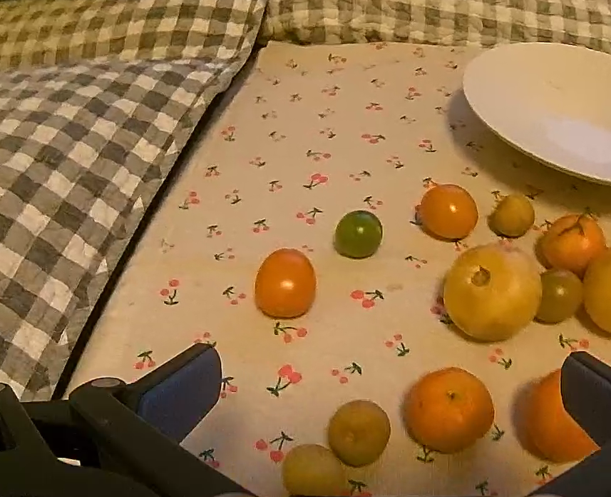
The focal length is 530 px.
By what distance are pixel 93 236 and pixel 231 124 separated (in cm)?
16.6

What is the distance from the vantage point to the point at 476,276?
253 millimetres

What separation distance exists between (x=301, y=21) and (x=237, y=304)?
0.326 metres

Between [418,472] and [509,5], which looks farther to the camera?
[509,5]

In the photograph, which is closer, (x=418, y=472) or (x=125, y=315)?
(x=418, y=472)

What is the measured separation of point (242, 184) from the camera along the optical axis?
1.192 ft

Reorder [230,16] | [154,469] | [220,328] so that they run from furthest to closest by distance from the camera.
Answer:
[230,16] > [220,328] > [154,469]

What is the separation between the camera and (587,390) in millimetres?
108

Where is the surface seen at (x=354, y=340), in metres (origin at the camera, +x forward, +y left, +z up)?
(0.270, -0.025, -0.047)

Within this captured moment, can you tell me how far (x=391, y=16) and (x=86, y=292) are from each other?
0.391m

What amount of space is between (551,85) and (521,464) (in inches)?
13.02

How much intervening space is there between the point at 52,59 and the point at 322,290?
15.19 inches

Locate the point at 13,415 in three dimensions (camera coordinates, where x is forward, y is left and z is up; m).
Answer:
(0.081, 0.053, -0.029)

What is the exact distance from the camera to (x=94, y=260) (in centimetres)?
28.5

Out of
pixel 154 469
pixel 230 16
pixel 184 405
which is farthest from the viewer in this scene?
pixel 230 16

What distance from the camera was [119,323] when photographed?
0.285 metres

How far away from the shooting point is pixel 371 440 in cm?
21.3

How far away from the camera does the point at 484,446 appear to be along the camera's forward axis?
0.221 metres

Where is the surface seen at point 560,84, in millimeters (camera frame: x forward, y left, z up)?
(409, -219, 143)

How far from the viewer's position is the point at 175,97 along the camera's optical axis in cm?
37.2

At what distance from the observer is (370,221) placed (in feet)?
0.987

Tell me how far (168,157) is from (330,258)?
0.429 ft

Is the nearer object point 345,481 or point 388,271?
point 345,481
